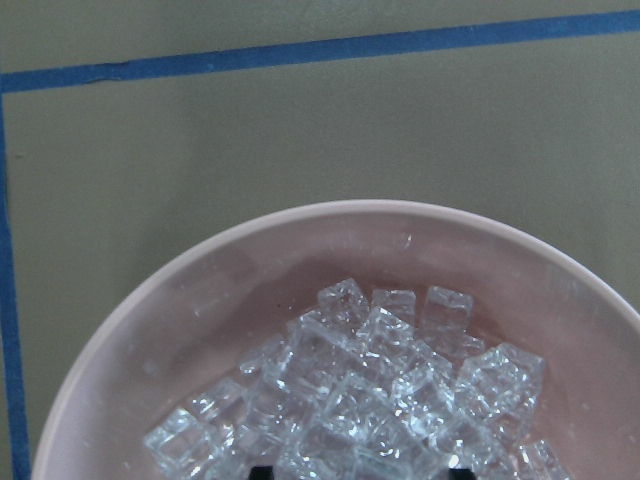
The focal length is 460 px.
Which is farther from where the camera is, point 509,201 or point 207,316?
point 509,201

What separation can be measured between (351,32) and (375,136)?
0.052m

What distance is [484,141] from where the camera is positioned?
22.6 cm

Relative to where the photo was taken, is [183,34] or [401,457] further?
[183,34]

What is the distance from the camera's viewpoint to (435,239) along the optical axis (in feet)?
0.511

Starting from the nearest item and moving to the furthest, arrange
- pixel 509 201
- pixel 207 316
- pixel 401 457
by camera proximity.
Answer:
pixel 401 457, pixel 207 316, pixel 509 201

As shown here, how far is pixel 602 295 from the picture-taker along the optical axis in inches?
5.64

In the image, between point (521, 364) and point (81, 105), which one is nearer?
point (521, 364)

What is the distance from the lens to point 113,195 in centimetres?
23.3

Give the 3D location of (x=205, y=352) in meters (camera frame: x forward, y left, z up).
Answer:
(0.200, 0.050, -0.049)

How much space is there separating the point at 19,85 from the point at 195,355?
0.167m

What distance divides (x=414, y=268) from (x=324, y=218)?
0.218ft

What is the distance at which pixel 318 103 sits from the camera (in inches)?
8.97

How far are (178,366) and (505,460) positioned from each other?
0.134 m

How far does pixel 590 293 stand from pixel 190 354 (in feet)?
0.499

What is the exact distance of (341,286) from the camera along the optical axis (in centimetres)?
19.9

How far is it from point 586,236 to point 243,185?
16.9cm

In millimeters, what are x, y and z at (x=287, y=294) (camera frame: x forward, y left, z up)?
(202, 15, -24)

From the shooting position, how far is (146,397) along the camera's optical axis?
0.183m

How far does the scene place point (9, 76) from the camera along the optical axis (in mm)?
235

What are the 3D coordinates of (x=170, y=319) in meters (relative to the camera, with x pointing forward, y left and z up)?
(0.170, 0.055, -0.030)

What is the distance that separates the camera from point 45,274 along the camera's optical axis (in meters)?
0.235

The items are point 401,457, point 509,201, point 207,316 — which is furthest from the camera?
point 509,201
